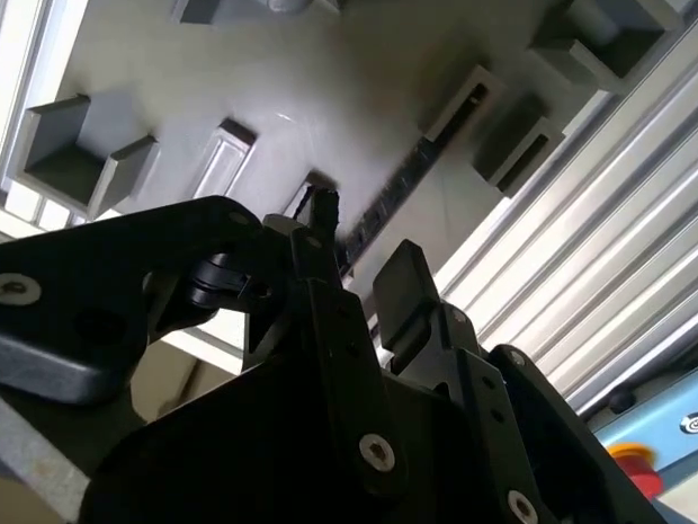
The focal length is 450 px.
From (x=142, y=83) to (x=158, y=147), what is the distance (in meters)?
0.029

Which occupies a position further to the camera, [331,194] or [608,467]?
[331,194]

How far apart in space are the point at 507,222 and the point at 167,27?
0.623ft

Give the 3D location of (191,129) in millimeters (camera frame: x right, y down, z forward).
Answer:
(-75, -63, 209)

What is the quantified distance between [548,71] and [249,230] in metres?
0.167

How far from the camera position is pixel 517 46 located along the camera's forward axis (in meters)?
0.195

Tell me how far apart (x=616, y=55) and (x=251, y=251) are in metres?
0.171

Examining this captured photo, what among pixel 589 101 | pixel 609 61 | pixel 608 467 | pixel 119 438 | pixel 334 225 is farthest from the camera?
pixel 589 101

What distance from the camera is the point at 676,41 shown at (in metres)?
0.200

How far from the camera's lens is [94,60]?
7.70 inches

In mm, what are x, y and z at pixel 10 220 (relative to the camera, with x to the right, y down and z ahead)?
(-186, -23, 240)

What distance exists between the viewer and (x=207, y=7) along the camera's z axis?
175 mm

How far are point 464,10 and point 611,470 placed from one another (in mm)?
179

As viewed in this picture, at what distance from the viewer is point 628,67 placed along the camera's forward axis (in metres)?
0.168

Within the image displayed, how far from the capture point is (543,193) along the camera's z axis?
23.3 centimetres

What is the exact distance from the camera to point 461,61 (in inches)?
7.76

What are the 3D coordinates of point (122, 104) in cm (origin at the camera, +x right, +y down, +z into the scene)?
(-10.6, -7.4, 20.4)

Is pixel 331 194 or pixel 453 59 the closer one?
pixel 331 194

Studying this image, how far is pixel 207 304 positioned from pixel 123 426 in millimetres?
39

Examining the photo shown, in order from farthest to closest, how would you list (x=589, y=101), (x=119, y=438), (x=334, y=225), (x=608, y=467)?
(x=589, y=101) → (x=334, y=225) → (x=608, y=467) → (x=119, y=438)

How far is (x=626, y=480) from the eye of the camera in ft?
0.284

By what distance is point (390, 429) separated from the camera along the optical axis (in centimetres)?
6.9

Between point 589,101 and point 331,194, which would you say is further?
point 589,101
